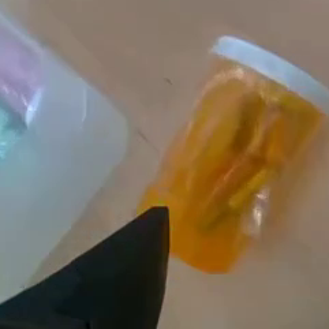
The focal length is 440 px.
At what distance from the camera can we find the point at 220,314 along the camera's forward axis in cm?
16.6

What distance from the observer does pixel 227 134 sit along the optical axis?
13.2 centimetres

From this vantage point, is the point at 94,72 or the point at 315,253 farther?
the point at 94,72

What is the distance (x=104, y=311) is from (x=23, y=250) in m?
0.149

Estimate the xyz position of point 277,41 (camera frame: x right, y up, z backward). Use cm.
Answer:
(4.5, 4.9, -17.0)

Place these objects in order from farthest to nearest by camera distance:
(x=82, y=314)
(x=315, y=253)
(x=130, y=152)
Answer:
(x=130, y=152) → (x=315, y=253) → (x=82, y=314)

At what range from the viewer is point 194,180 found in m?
0.134

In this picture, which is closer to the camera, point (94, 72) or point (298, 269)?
point (298, 269)

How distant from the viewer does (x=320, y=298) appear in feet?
0.498

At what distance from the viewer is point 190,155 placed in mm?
136

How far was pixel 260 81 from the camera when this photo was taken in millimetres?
130

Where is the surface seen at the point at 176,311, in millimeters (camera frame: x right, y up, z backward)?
(5, -57, -173)

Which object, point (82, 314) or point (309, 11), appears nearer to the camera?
point (82, 314)

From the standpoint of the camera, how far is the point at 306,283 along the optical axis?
154 millimetres

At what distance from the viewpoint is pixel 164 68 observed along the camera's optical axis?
0.189 m

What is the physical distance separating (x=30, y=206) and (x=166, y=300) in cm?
7.5

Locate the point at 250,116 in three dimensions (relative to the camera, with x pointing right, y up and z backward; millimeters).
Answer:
(26, 14, -130)

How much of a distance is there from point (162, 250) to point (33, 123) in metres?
0.136

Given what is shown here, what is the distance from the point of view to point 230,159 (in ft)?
0.432

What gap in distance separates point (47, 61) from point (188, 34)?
2.82 inches

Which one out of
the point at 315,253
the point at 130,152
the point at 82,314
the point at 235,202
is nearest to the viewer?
the point at 82,314

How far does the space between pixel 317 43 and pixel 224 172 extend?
0.233ft

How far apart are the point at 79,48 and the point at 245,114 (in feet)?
0.353
